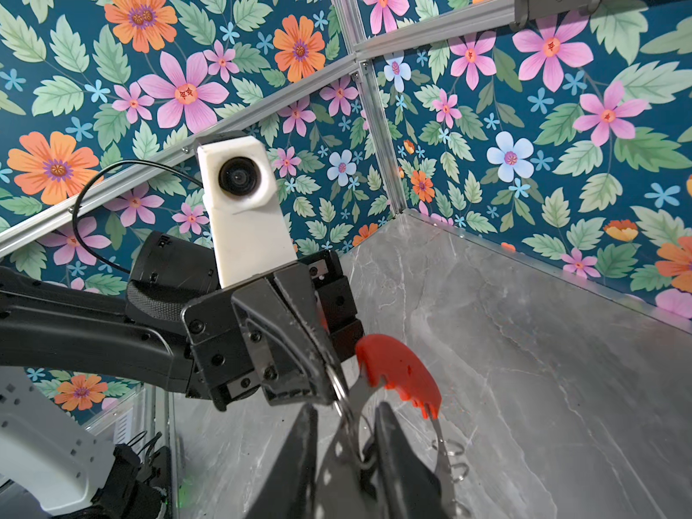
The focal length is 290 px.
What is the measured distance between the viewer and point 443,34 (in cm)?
46.4

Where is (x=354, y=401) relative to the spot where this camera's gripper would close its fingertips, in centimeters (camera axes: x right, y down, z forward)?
(0.5, -0.3, 0.3)

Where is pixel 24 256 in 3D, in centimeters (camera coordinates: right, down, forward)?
(-57.7, -0.5, 51.9)

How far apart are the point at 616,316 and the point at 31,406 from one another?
0.752 m

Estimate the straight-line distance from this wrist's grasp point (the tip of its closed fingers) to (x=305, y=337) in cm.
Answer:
3.4

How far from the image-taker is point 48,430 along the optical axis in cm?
32.7

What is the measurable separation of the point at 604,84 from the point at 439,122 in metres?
0.285

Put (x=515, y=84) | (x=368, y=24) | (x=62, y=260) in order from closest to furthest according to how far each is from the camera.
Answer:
(x=515, y=84) < (x=62, y=260) < (x=368, y=24)

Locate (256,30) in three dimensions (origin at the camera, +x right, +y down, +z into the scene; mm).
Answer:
(-180, -432, 572)

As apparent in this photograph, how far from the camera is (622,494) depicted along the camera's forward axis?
0.311m

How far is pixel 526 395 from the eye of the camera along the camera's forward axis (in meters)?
0.407

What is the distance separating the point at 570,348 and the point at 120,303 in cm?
55.4

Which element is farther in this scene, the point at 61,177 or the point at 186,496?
the point at 61,177

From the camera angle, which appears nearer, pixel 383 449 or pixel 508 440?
pixel 383 449

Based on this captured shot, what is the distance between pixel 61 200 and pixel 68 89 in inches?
7.02

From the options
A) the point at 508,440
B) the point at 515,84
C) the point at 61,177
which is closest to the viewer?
the point at 508,440

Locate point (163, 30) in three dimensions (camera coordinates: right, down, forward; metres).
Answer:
(-0.324, -0.381, 0.503)

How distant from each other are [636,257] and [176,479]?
31.43 inches

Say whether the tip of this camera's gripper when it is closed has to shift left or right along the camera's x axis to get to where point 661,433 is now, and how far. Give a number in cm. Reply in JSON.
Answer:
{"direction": "right", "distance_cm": 35.5}

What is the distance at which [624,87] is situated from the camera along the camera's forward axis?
34.5 centimetres

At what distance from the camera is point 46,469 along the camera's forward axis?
0.321 meters

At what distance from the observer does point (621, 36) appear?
323mm

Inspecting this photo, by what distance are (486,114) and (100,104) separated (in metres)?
0.677

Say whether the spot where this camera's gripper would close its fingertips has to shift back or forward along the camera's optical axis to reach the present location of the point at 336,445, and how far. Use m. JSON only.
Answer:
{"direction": "back", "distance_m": 0.021}

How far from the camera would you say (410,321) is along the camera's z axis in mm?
562

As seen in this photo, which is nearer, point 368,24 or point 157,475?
point 157,475

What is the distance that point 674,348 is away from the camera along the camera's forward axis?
384mm
